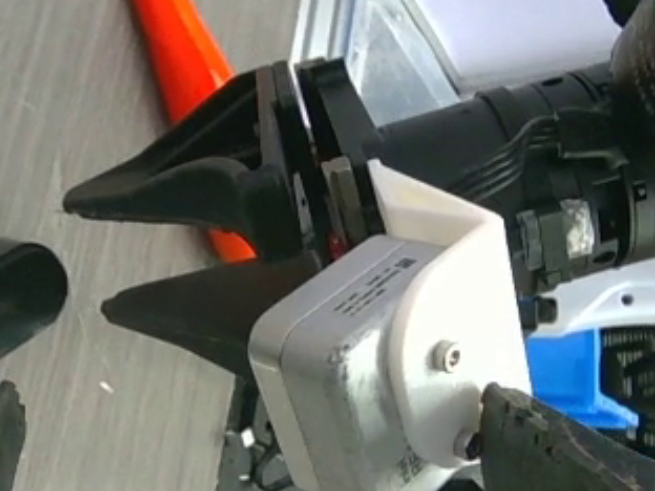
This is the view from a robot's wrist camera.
How far is the carrot at pixel (177,24) from me, looking through this camera? In centimeters, please. A rough figure will do.
Answer:
39 cm
Not the pixel distance, the real one: how far is the carrot at pixel (177,24) from the spot at pixel (385,105)? In centimeters, please. A rough figure will do.
Answer:
28 cm
Of the spot at pixel (32,97) and the spot at pixel (420,317), which has the smaller depth?
Answer:
the spot at pixel (420,317)
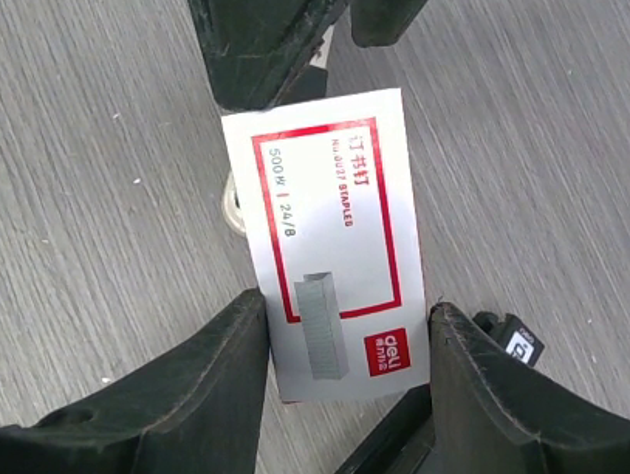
How far is the staples at pixel (328,264) from me, looking through this camera? In centimeters, please. A rough figure will do.
Answer:
13 cm
Not the pixel distance, the real one: how far is the spot at pixel (186,141) from the spot at pixel (274,216)? In centimeters, please. A rough figure will do.
Answer:
19 cm
Of the spot at pixel (27,298) and the spot at pixel (401,305), which has the smaller depth?
Answer:
the spot at pixel (401,305)
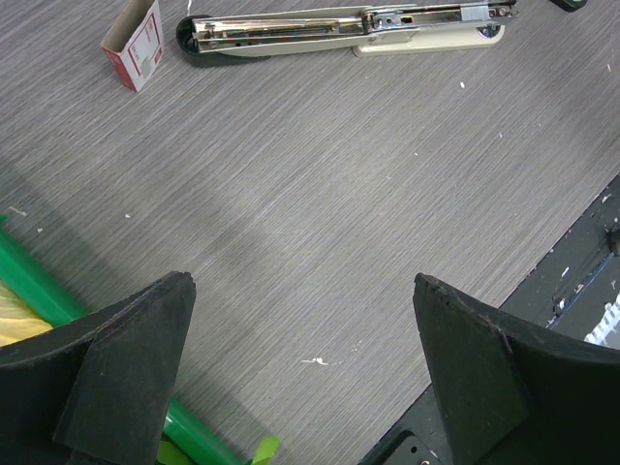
How far is the beige stapler at pixel (339,29) from me, looking through this camera? In centimeters, please. A rough figure will do.
Answer:
29 cm
Not the pixel distance, the real one: how far is the spot at pixel (274,120) from the spot at pixel (342,180)? In centimeters, please. A rough figure will do.
Answer:
7 cm
Of the spot at pixel (342,180) and the green bin at pixel (34,286), which has the smaller depth?
Answer:
the green bin at pixel (34,286)
